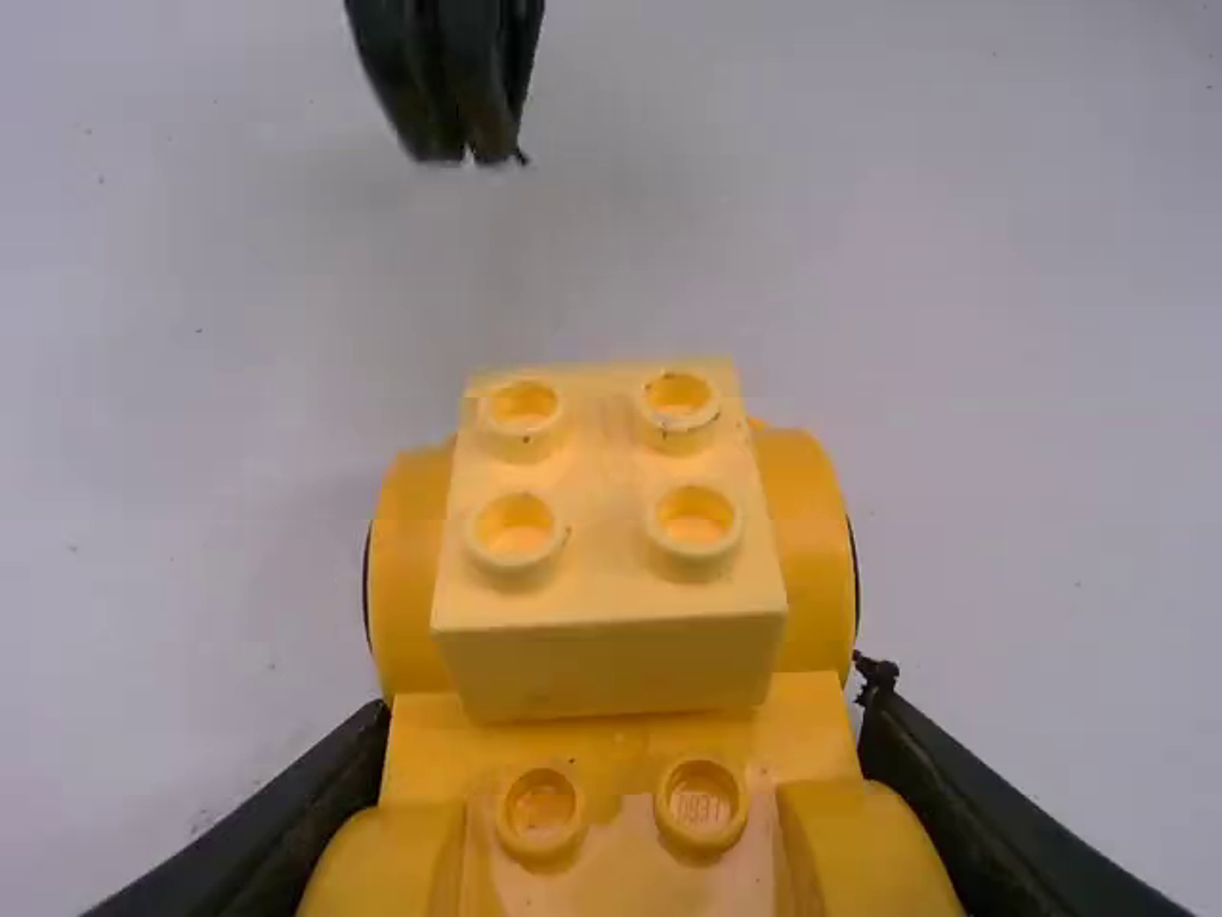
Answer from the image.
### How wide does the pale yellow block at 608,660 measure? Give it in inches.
1.2 in.

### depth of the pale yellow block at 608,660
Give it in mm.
69 mm.

